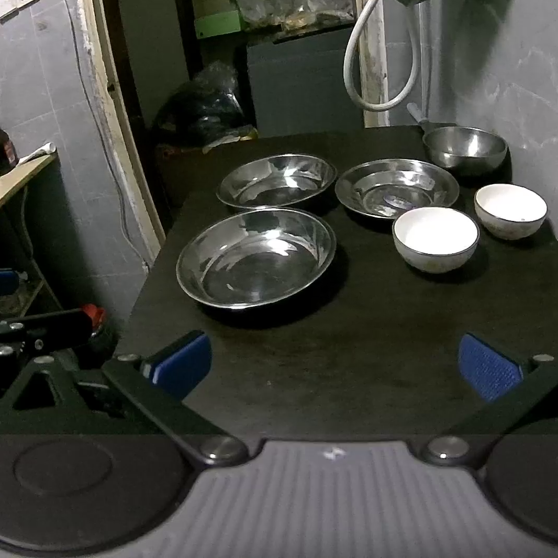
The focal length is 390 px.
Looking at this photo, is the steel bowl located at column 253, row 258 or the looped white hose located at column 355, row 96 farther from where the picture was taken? The looped white hose is more distant.
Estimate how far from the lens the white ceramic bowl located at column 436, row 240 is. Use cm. Maybe 39.2 centimetres.
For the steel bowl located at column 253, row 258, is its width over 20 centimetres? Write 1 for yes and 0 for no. 0
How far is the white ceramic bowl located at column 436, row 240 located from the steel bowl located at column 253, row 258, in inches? Approximately 7.7 inches.
